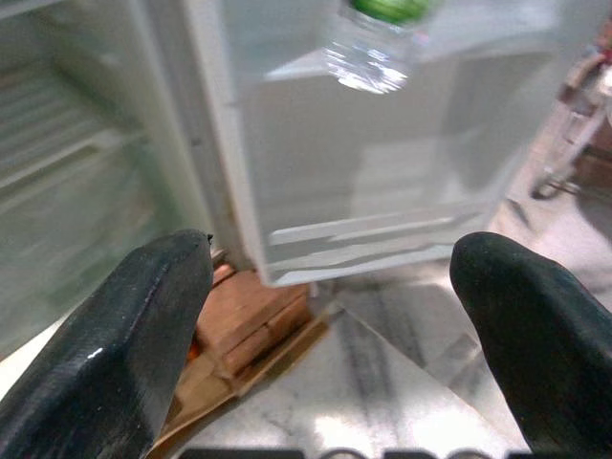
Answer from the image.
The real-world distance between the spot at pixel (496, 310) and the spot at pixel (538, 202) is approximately 123.8 centimeters.
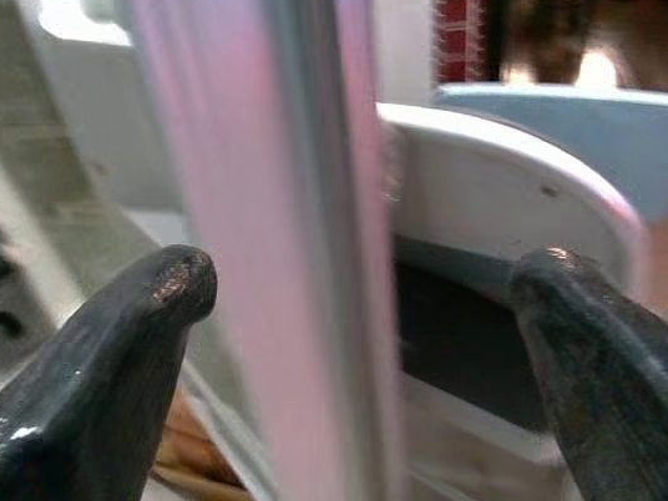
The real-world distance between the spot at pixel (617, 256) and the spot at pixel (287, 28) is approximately 30.3 centimeters.
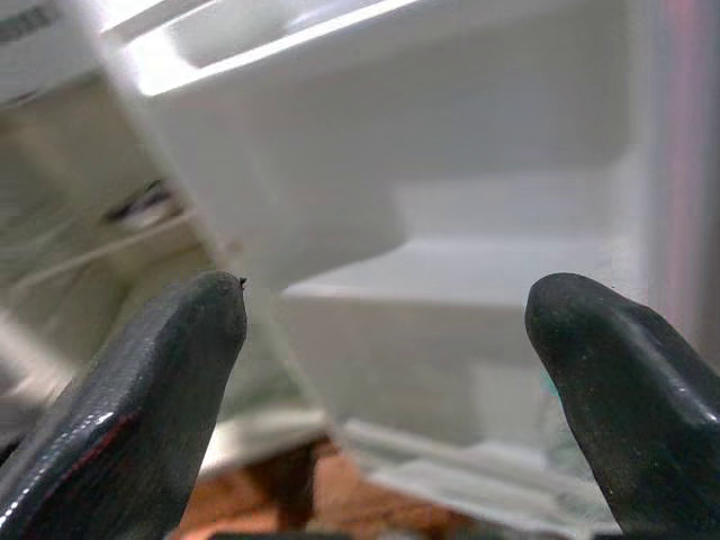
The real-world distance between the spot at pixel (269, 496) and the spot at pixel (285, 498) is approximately 3.9 centimeters.
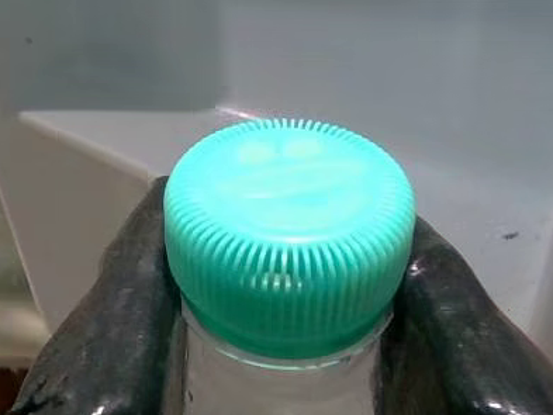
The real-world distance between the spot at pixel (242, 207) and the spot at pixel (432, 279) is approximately 2.5 centimeters.
